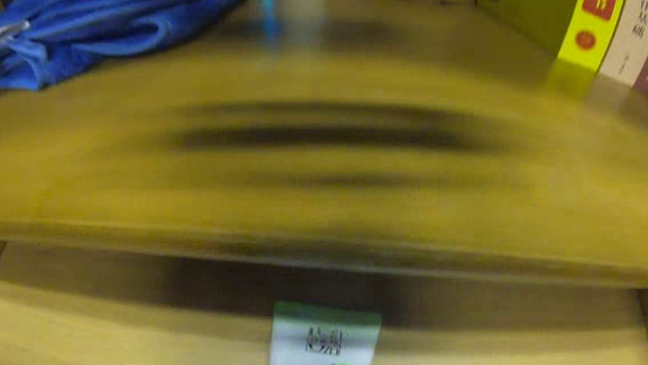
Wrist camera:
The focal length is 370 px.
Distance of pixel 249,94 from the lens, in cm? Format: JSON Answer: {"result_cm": 13.3}
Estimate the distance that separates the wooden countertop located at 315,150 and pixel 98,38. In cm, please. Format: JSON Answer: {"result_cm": 13.5}
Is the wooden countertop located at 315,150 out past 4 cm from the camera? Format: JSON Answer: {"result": true}
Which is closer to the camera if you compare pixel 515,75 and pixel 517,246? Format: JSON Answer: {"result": "pixel 517,246"}
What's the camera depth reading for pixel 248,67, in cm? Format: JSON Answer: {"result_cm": 15.3}
